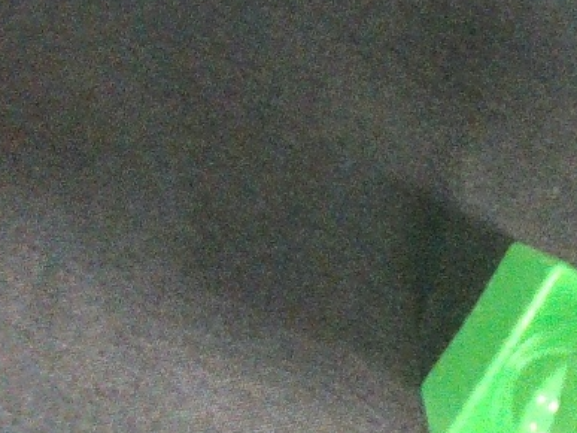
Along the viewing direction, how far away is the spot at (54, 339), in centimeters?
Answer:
16.3 cm.
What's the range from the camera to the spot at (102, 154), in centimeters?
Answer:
16.0 cm.
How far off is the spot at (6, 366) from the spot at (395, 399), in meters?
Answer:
0.068 m.
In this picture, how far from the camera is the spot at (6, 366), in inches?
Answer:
6.4 in.
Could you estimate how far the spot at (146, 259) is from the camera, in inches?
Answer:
6.3 in.
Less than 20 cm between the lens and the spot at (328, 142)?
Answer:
Yes.
